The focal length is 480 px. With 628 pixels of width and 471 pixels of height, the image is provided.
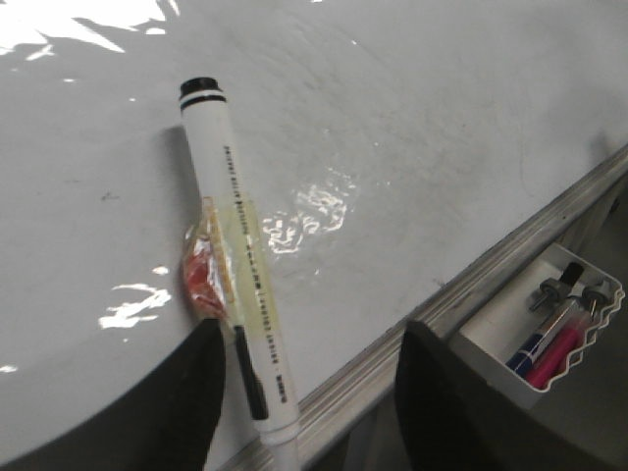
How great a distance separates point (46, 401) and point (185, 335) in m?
0.05

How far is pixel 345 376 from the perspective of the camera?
20.5 centimetres

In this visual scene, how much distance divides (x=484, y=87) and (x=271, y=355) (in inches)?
9.10

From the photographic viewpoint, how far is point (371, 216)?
23.4cm

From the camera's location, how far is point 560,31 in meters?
0.39

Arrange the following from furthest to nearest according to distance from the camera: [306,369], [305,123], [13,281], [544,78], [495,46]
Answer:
[544,78], [495,46], [305,123], [306,369], [13,281]

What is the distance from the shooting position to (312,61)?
9.04 inches

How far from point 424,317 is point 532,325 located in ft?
0.93

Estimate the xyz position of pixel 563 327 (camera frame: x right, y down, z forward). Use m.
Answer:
(0.231, 0.103, 0.452)

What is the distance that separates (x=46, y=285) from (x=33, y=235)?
0.02 metres

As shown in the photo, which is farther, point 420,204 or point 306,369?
point 420,204

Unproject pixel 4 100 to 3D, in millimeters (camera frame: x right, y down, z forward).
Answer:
(-98, -36, 154)

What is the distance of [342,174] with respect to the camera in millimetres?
228

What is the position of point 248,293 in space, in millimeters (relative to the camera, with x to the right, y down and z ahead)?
(-21, 25, 158)

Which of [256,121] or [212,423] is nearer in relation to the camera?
[212,423]

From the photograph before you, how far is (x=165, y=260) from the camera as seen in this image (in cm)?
17.3

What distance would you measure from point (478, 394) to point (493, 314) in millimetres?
418

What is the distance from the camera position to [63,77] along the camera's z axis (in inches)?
6.49

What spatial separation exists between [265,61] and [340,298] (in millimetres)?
110

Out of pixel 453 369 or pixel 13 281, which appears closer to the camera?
pixel 453 369

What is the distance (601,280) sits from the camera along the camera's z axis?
0.50m

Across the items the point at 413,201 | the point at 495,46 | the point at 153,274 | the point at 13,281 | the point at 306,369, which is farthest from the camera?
the point at 495,46

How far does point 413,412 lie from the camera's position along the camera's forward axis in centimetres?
10.0
